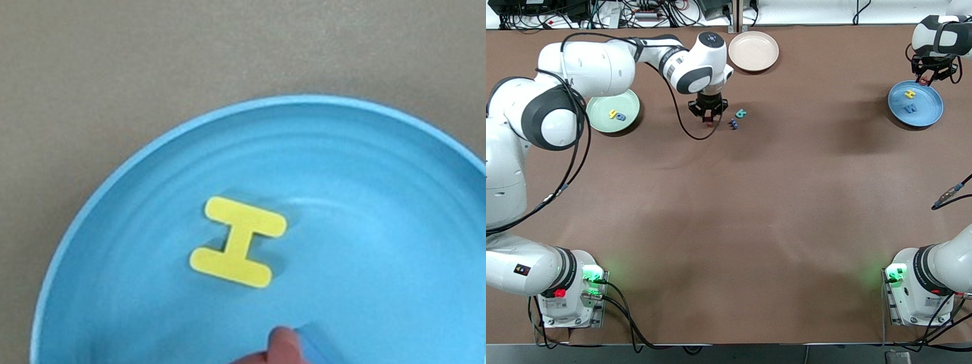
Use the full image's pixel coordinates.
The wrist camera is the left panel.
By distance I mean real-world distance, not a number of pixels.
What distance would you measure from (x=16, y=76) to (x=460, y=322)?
0.655 feet

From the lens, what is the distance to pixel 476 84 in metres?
0.262

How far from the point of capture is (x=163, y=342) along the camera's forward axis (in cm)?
26.4

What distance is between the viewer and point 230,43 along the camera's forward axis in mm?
261

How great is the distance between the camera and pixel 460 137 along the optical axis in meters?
0.264

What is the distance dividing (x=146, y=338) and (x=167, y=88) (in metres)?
0.098

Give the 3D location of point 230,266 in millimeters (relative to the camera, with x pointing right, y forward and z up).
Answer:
(-4, 253, -32)

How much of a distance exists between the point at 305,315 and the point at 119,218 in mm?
82

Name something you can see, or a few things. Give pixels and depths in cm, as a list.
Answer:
- blue plate (480, 262): 25.8 cm

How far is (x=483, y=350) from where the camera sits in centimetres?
26.1

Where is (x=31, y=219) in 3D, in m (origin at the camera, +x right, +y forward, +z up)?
(-0.081, 0.265, -0.015)

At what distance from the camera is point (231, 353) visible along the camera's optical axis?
0.264 metres

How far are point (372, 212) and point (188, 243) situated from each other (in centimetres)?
7.3

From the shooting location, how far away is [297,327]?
26.4 centimetres

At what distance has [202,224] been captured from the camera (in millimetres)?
260
